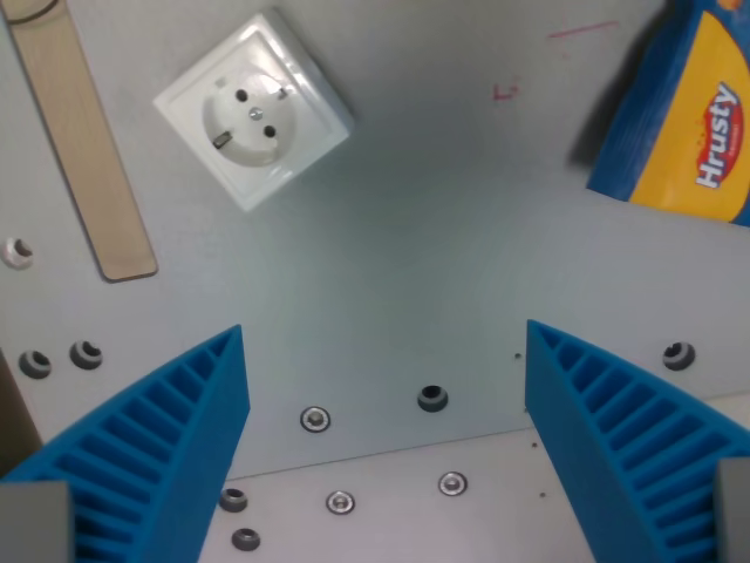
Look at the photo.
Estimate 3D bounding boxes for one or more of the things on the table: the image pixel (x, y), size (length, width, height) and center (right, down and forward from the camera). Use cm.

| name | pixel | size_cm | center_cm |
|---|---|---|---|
| white power socket | [257, 110] | [6.2, 6.0, 5.1] | [-5.1, -8.0, 32.7] |

